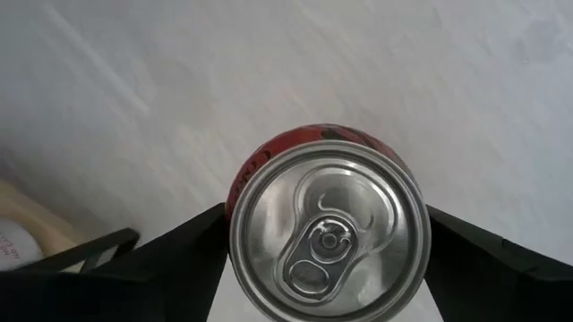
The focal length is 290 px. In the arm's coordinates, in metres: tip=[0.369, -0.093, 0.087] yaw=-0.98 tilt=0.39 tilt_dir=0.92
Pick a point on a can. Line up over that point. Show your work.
Can: pixel (327, 213)
Going straight down, the gripper lands at: (316, 214)
Offset right in the picture ~ 0.004 m
Offset up in the picture ~ 0.004 m
Picture right, in the arm's axes = (cos(yaw), sin(yaw)) = (cos(-0.98), sin(-0.98)) = (0.557, -0.830)
Picture up, in the arm's axes = (-sin(yaw), cos(yaw)) = (0.830, 0.557)
Move = offset right * picture right + offset up * picture up = 0.004 * (0.557, -0.830) + 0.004 * (0.830, 0.557) = (0.006, -0.001) m
Goal = tip + move = (0.369, -0.093) + (0.006, -0.001) = (0.375, -0.094) m
Distance to move = sqrt(0.006**2 + (-0.001)**2) = 0.006 m
Lined up before moving (within 0.02 m)? 0.006 < 0.02, so yes
